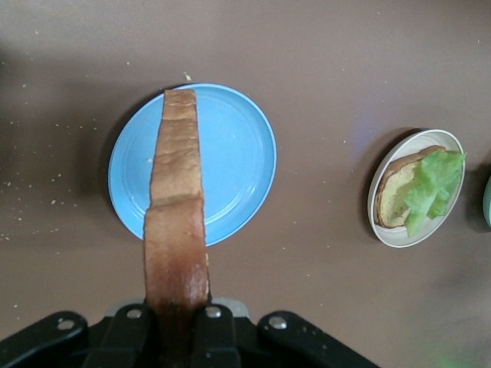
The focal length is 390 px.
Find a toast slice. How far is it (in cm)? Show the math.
Location: (392, 211)
Endpoints: (380, 224), (419, 151)
Size in the image = sqrt((419 - 380)^2 + (224 - 151)^2) = 83 px
Physical size: about 12.7 cm
Depth = focal length * physical size / size in the image = 390 * 12.7 / 83 = 59.7 cm
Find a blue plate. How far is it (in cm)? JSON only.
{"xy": [237, 143], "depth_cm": 45.8}
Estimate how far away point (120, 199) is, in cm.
41.0
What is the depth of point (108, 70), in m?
0.386
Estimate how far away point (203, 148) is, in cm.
44.5
